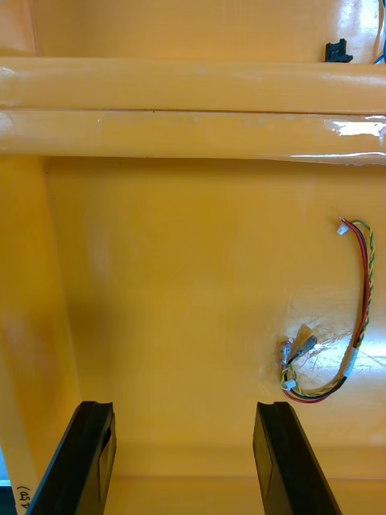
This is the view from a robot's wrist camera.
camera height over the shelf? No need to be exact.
181 millimetres.
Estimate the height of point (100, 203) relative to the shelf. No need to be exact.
0 millimetres.
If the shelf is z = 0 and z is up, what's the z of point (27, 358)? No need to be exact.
44 millimetres.
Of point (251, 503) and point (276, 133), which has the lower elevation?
Point (251, 503).
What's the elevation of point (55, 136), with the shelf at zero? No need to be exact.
65 millimetres.
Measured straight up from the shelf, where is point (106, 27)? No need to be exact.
0 millimetres.
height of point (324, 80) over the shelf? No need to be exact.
62 millimetres.
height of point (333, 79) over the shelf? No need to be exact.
62 millimetres.
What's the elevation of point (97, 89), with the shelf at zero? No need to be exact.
65 millimetres.
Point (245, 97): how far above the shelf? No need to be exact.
63 millimetres.
